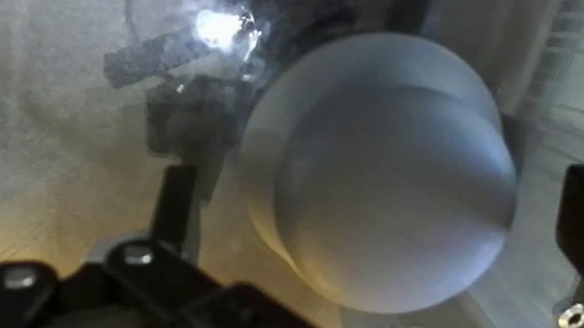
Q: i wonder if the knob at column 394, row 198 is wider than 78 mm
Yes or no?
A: No
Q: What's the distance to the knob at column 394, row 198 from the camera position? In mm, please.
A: 131 mm
